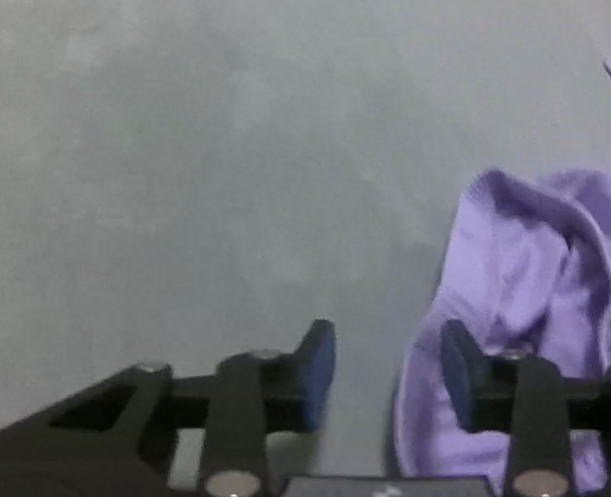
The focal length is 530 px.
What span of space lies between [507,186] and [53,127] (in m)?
0.216

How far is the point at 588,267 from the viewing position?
21.1cm

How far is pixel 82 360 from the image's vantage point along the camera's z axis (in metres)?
0.168

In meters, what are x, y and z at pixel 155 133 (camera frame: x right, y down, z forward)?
(-0.071, -0.052, 0.232)

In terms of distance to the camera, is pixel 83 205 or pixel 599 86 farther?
pixel 599 86

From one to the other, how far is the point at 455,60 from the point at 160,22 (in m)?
0.202

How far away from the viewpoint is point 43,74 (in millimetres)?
233

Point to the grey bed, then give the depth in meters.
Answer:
(179, 99), 0.248 meters

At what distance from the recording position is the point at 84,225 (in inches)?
7.74

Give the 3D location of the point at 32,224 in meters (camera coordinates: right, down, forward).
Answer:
(-0.110, -0.007, 0.189)

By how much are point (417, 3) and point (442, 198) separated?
209 millimetres

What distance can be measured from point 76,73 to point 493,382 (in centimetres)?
24.0

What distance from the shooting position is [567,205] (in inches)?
8.65

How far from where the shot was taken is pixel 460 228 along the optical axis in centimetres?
22.2

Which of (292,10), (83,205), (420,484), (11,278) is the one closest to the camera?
(420,484)

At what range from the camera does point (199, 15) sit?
0.959 feet

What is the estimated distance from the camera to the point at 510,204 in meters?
0.235

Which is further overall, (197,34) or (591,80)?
(591,80)
